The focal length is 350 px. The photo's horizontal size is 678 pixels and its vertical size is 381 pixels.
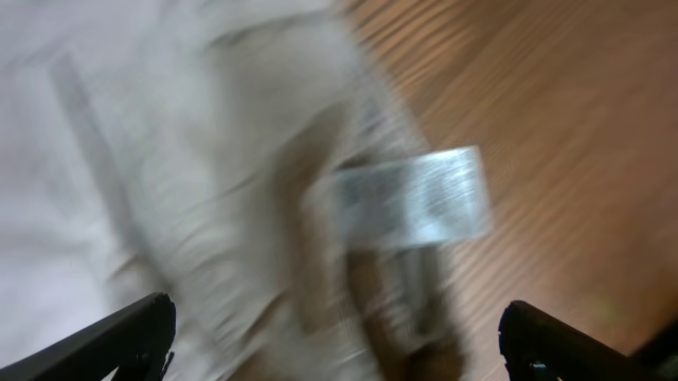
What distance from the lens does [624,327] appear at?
0.278 meters

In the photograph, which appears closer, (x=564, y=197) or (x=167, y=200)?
(x=167, y=200)

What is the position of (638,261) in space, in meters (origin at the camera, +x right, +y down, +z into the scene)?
(0.229, 0.054, 0.261)

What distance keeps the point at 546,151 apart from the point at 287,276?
188 millimetres

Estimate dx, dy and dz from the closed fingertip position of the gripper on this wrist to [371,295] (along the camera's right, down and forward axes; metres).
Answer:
(0.022, 0.038, 0.141)

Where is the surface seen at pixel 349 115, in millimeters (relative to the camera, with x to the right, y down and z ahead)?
(5, -43, 198)

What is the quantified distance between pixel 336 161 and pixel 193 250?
100mm

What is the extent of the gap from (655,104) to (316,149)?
0.749 feet

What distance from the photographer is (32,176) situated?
0.180m

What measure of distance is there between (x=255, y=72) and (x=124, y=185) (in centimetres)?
9.6

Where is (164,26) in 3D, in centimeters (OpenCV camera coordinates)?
(-8.8, -8.3, 17.1)

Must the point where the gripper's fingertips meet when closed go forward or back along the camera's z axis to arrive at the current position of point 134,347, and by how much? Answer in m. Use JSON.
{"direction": "back", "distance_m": 0.018}

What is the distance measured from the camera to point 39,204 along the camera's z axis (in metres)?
0.184

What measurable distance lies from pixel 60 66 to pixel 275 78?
105mm

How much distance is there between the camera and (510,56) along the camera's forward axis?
0.203 meters

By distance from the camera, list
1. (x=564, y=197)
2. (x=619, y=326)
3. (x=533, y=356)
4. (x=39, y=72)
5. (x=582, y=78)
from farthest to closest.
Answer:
(x=619, y=326)
(x=564, y=197)
(x=582, y=78)
(x=39, y=72)
(x=533, y=356)

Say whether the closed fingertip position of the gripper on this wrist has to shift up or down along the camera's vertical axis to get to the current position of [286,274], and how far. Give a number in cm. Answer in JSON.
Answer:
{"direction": "down", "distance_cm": 2.0}

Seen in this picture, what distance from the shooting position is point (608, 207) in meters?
0.244

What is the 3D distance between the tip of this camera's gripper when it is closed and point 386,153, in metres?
0.129

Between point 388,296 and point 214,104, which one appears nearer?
point 214,104

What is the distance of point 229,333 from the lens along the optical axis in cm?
22.4

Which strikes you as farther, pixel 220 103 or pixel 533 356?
pixel 220 103

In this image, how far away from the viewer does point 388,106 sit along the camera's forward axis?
20.0 cm

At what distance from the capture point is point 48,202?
185mm

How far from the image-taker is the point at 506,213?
23.2 cm

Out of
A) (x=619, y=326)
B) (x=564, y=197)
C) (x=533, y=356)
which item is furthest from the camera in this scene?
(x=619, y=326)

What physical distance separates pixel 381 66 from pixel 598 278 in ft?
0.757
